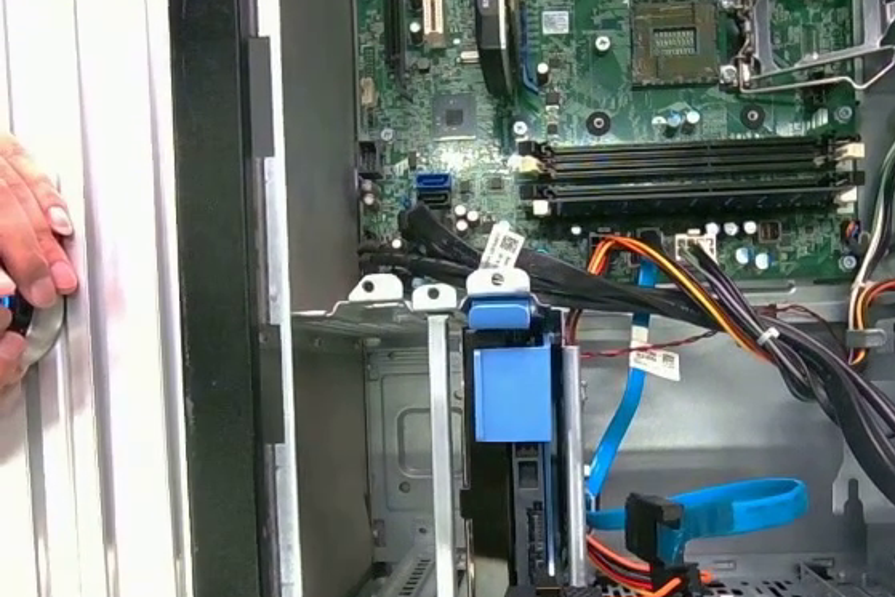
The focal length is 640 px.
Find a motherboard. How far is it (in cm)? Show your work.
Location: (573, 112)
Edges: (361, 131), (855, 131)
Apparent size = 855 - 361 = 494 px
True size ≈ 24.2 cm
Depth = focal length · true size / apparent size = 640 · 24.2 / 494 = 31.4 cm
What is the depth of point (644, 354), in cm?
26.7
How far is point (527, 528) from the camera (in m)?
0.181
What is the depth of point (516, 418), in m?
0.176
